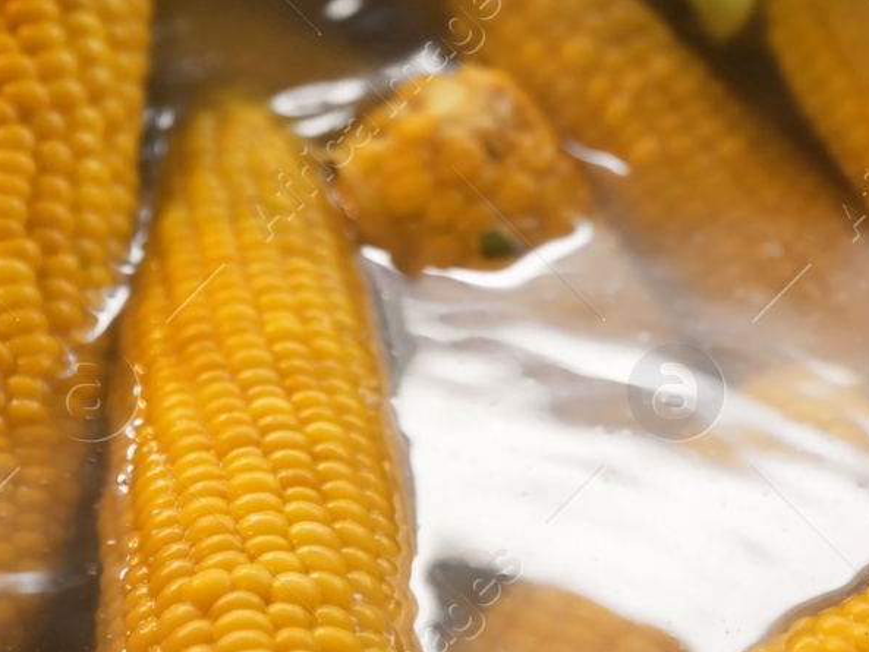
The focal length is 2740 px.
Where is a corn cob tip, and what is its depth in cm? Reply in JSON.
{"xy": [457, 173], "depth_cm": 45.1}
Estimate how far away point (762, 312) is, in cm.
45.0
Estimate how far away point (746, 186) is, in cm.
46.4
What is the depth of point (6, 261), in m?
0.41
